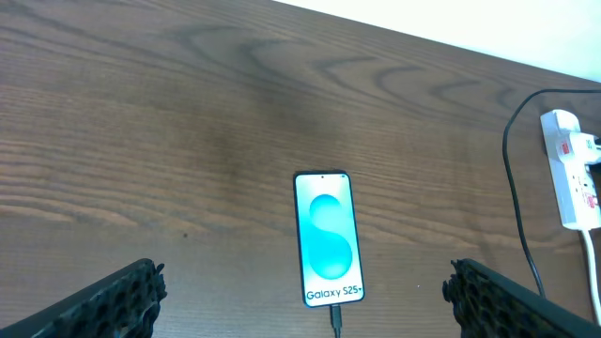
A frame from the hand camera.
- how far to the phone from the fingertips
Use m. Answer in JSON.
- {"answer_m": 0.282}
